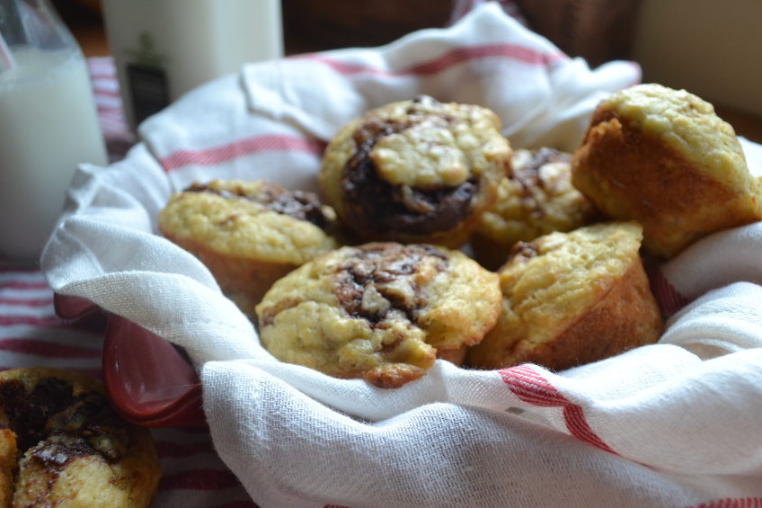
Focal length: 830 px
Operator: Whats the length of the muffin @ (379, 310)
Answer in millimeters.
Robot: My estimate is 76 millimeters.
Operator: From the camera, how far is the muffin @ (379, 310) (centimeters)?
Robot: Its depth is about 25.8 centimeters.
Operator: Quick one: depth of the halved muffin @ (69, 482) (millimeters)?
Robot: 221 millimeters from the camera.
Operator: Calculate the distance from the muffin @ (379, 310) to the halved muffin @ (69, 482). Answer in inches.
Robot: Looks like 4.0 inches.
